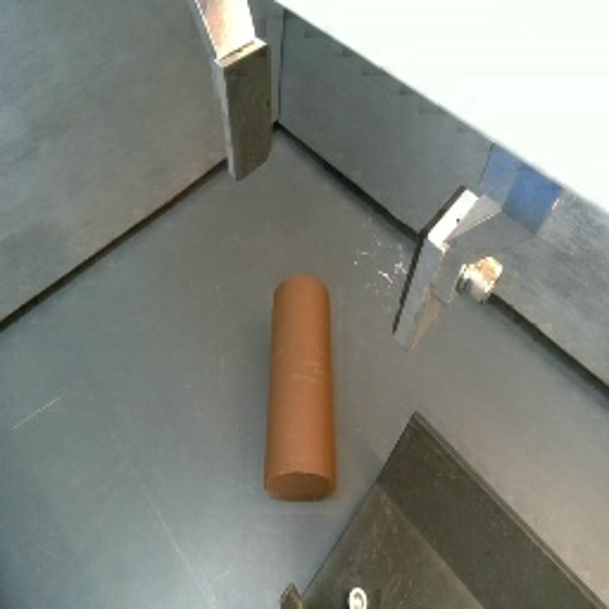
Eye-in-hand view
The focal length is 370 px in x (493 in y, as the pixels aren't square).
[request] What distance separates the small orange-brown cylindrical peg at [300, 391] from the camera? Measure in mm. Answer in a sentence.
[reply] The small orange-brown cylindrical peg at [300, 391] is at a depth of 212 mm.
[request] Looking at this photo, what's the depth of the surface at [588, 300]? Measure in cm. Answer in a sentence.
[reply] From where the picture was taken, the surface at [588, 300] is about 25.4 cm away.
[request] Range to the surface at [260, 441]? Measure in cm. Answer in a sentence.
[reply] Looking through the camera, the surface at [260, 441] is about 24.0 cm away.
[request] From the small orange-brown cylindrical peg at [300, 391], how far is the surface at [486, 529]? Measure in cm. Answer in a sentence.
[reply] distance from the small orange-brown cylindrical peg at [300, 391] to the surface at [486, 529] is roughly 11.0 cm
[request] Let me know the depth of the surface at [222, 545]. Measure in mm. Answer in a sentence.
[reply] The surface at [222, 545] lies at roughly 211 mm from the camera.
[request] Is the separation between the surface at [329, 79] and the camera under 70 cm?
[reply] yes
